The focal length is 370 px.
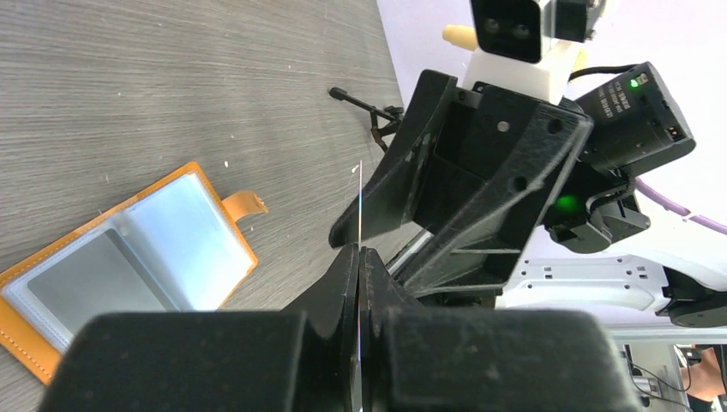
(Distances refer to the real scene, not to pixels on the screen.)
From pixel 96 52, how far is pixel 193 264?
0.157 meters

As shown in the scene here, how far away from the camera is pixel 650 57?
2.004 feet

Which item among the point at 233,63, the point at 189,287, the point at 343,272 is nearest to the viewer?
the point at 343,272

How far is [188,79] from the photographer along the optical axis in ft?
1.010

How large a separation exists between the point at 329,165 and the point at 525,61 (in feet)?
1.022

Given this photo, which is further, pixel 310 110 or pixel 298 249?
pixel 310 110

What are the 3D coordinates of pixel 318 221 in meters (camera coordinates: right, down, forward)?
(-0.053, 0.017, 0.433)

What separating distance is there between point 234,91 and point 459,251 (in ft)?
0.900

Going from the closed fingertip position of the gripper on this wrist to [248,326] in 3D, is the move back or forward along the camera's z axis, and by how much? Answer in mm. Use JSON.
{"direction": "back", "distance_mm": 116}

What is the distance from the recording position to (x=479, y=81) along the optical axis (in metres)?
0.215

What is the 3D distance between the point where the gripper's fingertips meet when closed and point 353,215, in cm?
4.7

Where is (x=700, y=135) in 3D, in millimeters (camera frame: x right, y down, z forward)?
(566, -120, 616)

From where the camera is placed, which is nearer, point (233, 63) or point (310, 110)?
point (233, 63)

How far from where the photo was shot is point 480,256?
0.206m

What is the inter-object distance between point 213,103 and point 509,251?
0.273 m

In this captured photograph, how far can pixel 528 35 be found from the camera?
0.181m

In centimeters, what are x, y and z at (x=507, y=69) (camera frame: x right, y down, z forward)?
(7.9, -7.6, 20.2)

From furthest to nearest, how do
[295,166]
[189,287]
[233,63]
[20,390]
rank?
[295,166]
[233,63]
[189,287]
[20,390]

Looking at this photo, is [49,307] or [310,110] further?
[310,110]

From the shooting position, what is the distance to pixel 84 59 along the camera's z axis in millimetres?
239

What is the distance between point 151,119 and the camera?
27.2 centimetres

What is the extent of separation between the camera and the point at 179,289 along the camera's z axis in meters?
0.256

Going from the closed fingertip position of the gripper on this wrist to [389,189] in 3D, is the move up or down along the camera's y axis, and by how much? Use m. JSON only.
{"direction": "up", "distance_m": 0.028}

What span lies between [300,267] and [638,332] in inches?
22.72

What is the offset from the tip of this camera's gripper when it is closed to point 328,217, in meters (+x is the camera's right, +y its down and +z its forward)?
(-0.039, -0.005, 0.304)

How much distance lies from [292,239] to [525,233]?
249 mm

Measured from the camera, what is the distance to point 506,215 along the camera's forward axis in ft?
0.657
